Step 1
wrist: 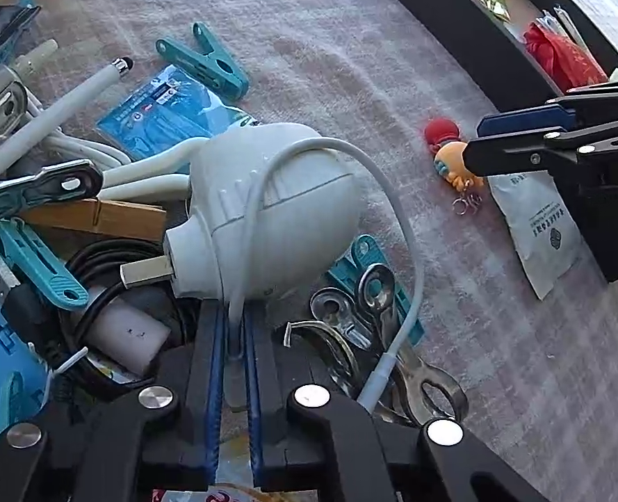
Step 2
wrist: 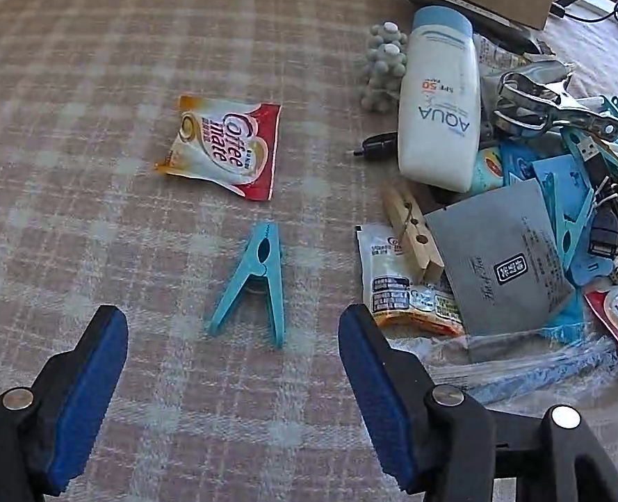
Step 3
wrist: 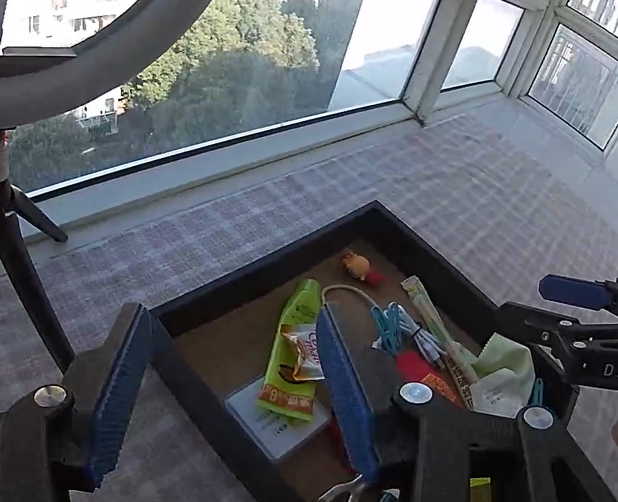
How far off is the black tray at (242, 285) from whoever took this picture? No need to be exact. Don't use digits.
Thirty-nine centimetres.
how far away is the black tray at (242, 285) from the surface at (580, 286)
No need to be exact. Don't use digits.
Twenty-nine centimetres.
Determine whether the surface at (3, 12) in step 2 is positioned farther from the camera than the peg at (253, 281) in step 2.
Yes.
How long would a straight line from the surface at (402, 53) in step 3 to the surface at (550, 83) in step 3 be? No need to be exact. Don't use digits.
Eighty-nine centimetres.
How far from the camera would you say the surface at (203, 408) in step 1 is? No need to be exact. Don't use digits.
Eight centimetres.
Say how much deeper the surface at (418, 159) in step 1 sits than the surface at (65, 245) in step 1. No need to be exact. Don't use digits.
Ten centimetres.
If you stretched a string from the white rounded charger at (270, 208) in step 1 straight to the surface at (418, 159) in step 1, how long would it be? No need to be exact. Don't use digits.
Fourteen centimetres.
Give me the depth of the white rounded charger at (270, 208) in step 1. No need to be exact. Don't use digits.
Twelve centimetres.
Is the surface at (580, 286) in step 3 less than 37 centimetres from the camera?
Yes.
